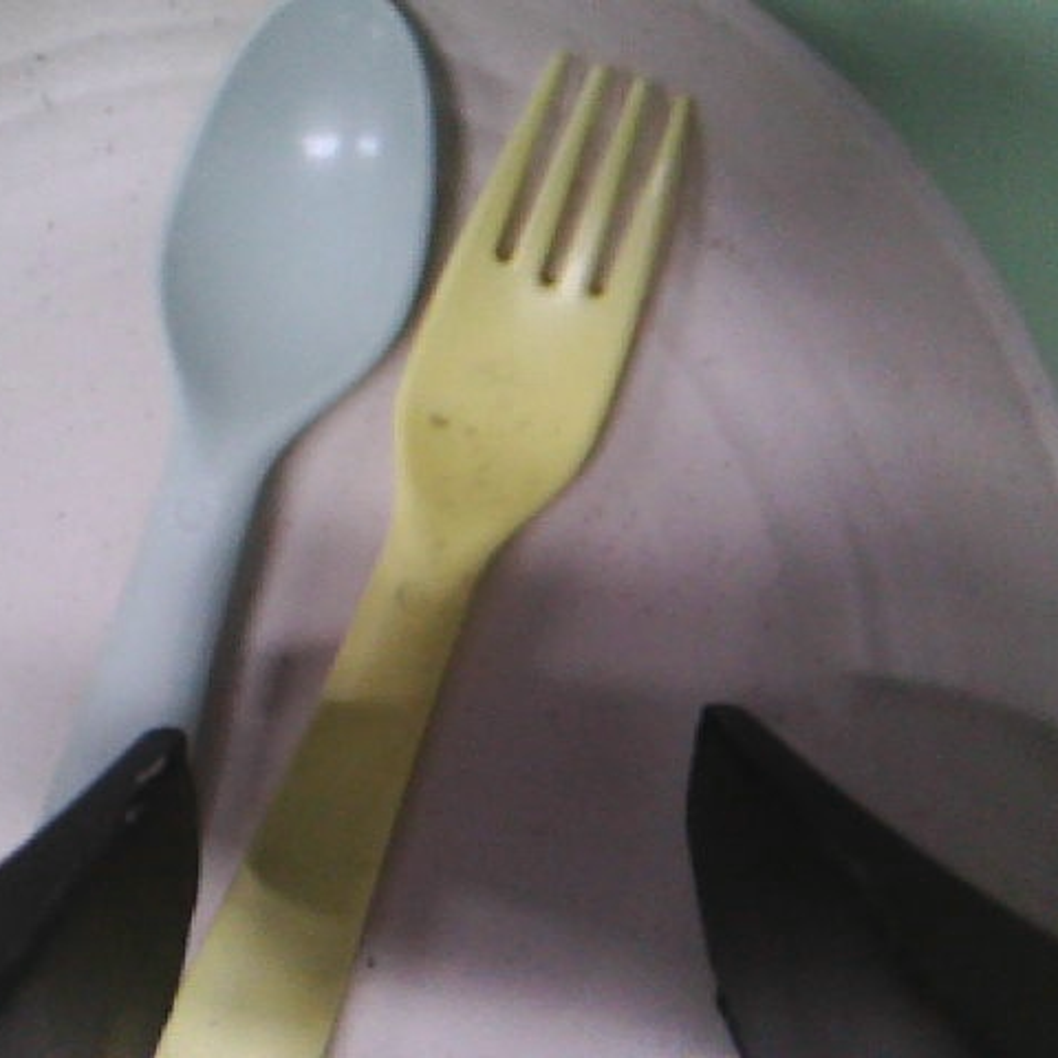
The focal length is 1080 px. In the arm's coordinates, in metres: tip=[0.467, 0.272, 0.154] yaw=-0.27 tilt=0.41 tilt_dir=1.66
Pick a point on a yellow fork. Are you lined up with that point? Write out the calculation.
Yellow fork: pixel (523, 340)
Where the gripper would land: (487, 761)
Gap right in the image ~ 0.007 m
Gap up in the image ~ 0.051 m
Image right, in the arm's axes = (cos(yaw), sin(yaw)) = (cos(-0.27), sin(-0.27)) = (0.964, -0.267)
Image up, in the arm's axes = (-sin(yaw), cos(yaw)) = (0.267, 0.964)
Move = gap right * image right + gap up * image up = 0.007 * (0.964, -0.267) + 0.051 * (0.267, 0.964) = (0.020, 0.047) m
New position = tip + move = (0.467, 0.272) + (0.020, 0.047) = (0.487, 0.319) m
Length of the move = sqrt(0.020**2 + 0.047**2) = 0.051 m
Lined up (within 0.02 m)? 0.051 >= 0.02, so no
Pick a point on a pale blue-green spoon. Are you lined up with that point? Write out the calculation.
Pale blue-green spoon: pixel (303, 210)
Where the gripper would land: (487, 761)
Gap right in the image ~ -0.019 m
Gap up in the image ~ 0.068 m
Image right, in the arm's axes = (cos(yaw), sin(yaw)) = (cos(-0.27), sin(-0.27)) = (0.964, -0.267)
Image up, in the arm's axes = (-sin(yaw), cos(yaw)) = (0.267, 0.964)
Move = gap right * image right + gap up * image up = -0.019 * (0.964, -0.267) + 0.068 * (0.267, 0.964) = (0.000, 0.071) m
New position = tip + move = (0.467, 0.272) + (0.000, 0.071) = (0.467, 0.343) m
Length of the move = sqrt(0.000**2 + 0.071**2) = 0.071 m
Lined up (within 0.02 m)? 0.071 >= 0.02, so no
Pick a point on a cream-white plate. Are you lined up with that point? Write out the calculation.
Cream-white plate: pixel (827, 527)
Where the gripper would land: (487, 761)
Gap right in the image ~ 0.042 m
Gap up in the image ~ 0.028 m
Image right, in the arm's axes = (cos(yaw), sin(yaw)) = (cos(-0.27), sin(-0.27)) = (0.964, -0.267)
Image up, in the arm's axes = (-sin(yaw), cos(yaw)) = (0.267, 0.964)
Move = gap right * image right + gap up * image up = 0.042 * (0.964, -0.267) + 0.028 * (0.267, 0.964) = (0.048, 0.016) m
New position = tip + move = (0.467, 0.272) + (0.048, 0.016) = (0.515, 0.288) m
Length of the move = sqrt(0.048**2 + 0.016**2) = 0.051 m
Lined up (within 0.02 m)? 0.051 >= 0.02, so no
